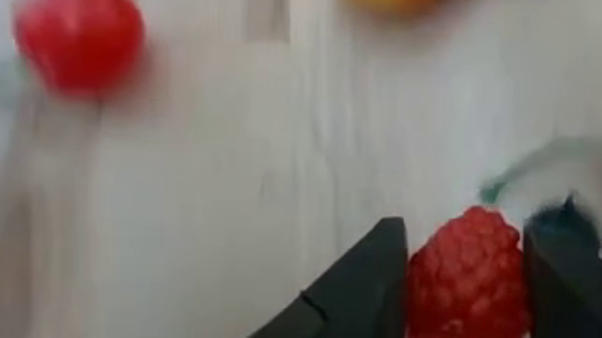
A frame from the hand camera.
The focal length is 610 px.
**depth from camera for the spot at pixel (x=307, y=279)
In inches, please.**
4.9 inches

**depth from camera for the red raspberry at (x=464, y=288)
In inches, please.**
3.5 inches

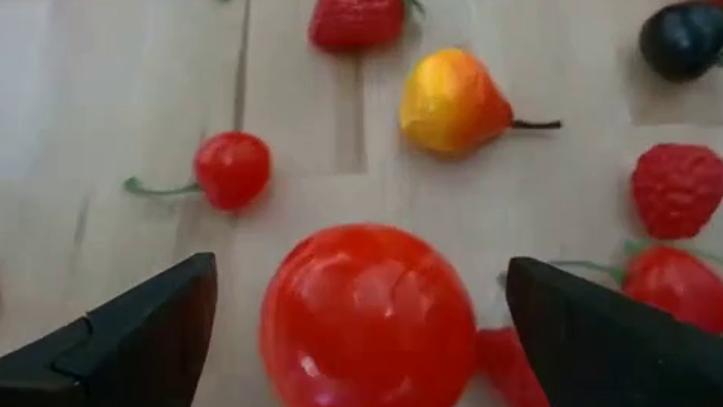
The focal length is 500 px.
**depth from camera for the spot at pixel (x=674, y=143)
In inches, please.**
5.9 inches

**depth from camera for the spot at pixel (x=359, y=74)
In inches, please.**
7.0 inches

